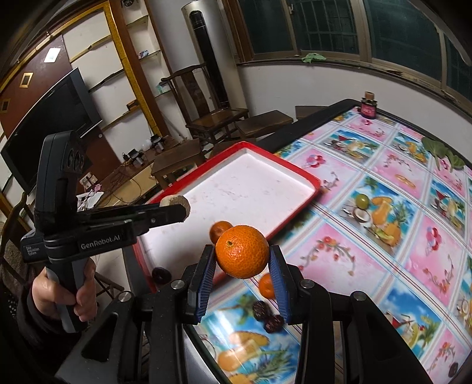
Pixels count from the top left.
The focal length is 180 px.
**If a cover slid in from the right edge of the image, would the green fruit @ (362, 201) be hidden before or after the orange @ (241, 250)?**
before

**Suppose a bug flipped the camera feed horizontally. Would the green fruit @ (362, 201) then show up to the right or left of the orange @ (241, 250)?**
left

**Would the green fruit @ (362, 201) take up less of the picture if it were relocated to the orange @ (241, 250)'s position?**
no

